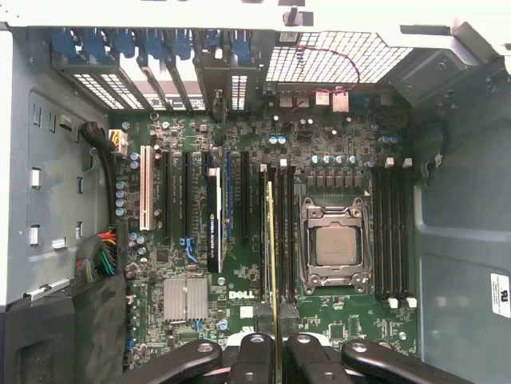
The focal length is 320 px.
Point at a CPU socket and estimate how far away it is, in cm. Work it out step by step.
Position in the image: (334, 242)
Endpoints: (333, 207), (336, 285)
Span in pixels = √((336 − 333)² + (285 − 207)²) = 78 px
Physical span ≈ 8.3 cm
Distance = focal length × physical span / span in pixels = 320 × 8.3 / 78 = 34.1 cm
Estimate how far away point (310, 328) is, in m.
0.34
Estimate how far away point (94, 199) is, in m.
0.30
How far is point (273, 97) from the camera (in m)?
0.33
